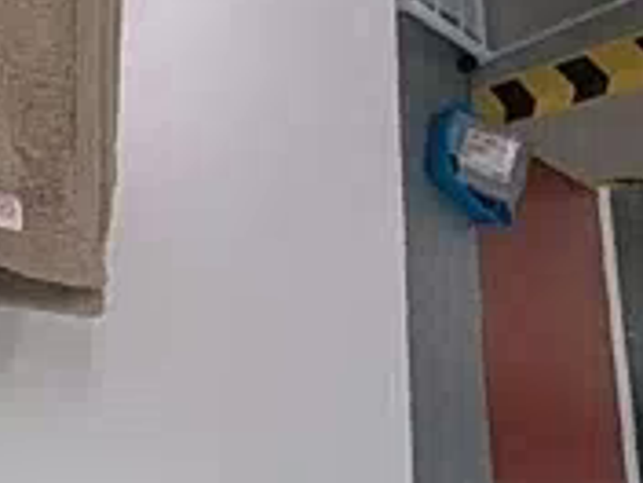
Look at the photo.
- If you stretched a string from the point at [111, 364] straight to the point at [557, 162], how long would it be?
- Around 2.52 meters, point to point.
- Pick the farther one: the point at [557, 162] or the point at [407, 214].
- I'd go with the point at [557, 162].
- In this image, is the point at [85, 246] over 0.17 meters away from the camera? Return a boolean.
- true
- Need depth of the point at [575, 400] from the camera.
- Estimated at 2.56 meters.
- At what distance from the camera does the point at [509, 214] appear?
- 2.13 meters from the camera.
